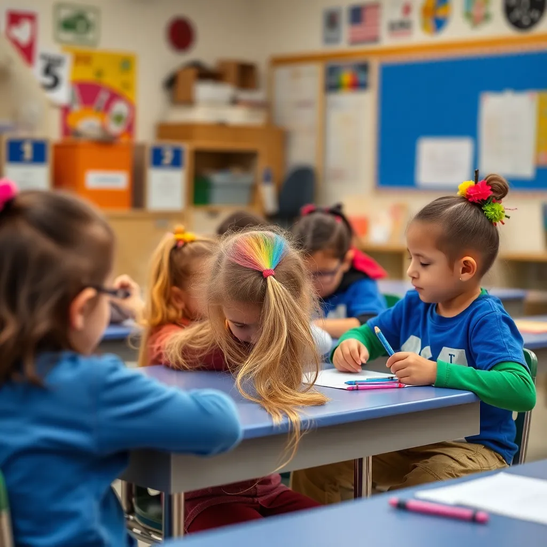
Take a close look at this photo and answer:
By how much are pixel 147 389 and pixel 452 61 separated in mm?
5050

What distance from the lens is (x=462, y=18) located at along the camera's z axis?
5.90 meters

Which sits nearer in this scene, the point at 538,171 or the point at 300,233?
the point at 300,233

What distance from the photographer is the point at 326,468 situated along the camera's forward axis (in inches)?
97.2

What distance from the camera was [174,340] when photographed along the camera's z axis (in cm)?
210

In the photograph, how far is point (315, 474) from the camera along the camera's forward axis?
98.3 inches

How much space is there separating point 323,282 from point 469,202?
1.00m

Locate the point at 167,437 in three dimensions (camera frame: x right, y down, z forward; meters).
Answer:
(-0.15, 0.24, 1.31)

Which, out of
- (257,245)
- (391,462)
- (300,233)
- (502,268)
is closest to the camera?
(257,245)

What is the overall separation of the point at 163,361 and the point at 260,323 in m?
0.36

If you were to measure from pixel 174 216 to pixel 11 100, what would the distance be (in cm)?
124

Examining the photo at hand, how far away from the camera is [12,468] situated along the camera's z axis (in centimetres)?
126

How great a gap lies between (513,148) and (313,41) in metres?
1.88

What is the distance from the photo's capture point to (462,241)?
82.9 inches

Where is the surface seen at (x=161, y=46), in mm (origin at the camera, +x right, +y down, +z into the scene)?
(-810, -1638, 6539)

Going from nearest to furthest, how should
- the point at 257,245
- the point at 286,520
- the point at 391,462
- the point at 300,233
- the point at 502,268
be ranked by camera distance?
1. the point at 286,520
2. the point at 257,245
3. the point at 391,462
4. the point at 300,233
5. the point at 502,268

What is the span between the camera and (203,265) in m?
2.10

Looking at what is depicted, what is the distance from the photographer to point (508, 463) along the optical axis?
214 cm

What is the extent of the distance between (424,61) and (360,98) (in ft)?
2.05

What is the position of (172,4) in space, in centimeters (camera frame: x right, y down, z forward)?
(-73, -195, 656)

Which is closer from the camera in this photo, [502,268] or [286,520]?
[286,520]

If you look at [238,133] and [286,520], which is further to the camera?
[238,133]

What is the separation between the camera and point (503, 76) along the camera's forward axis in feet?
18.7
